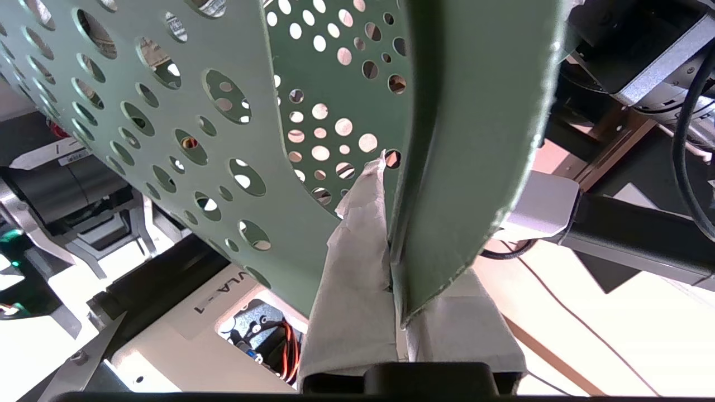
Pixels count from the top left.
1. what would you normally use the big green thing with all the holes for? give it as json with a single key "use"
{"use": "holding and carrying things like laundry"}
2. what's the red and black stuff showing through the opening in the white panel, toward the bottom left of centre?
a bunch of electrical wires
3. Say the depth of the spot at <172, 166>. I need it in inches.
7.4
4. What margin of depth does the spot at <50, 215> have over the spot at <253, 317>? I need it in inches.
2.5
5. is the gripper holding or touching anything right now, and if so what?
it's gripping the rim of a green plastic basket with holes in it.
